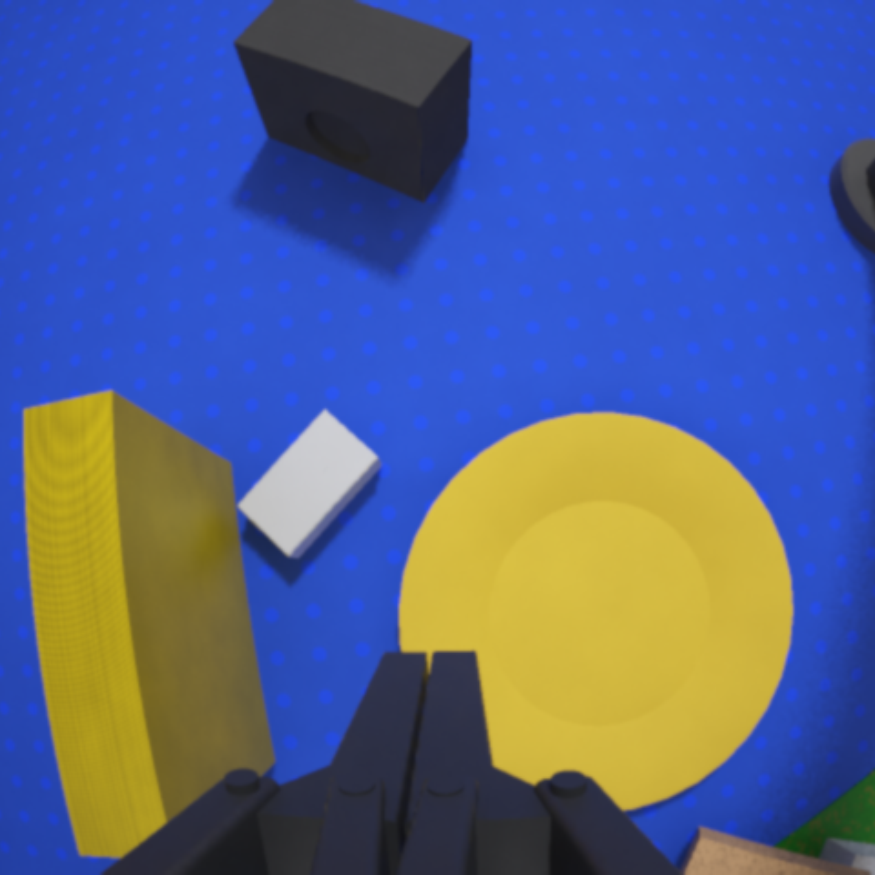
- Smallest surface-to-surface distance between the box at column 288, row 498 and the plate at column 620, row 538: 3.4 centimetres
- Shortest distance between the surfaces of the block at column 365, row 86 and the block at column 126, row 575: 18.1 centimetres
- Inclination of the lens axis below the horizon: 78 deg
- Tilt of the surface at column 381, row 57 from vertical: 90 deg
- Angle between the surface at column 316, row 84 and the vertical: 0 deg
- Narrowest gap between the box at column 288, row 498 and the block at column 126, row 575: 0.7 centimetres
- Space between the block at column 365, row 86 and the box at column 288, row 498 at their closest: 13.7 centimetres
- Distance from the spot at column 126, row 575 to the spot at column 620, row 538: 23.2 centimetres
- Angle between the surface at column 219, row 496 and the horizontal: 90 deg
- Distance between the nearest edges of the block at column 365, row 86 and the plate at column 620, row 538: 14.8 centimetres
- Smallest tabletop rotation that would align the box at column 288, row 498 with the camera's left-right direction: 48 deg
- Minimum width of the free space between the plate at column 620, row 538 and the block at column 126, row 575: 7.6 centimetres
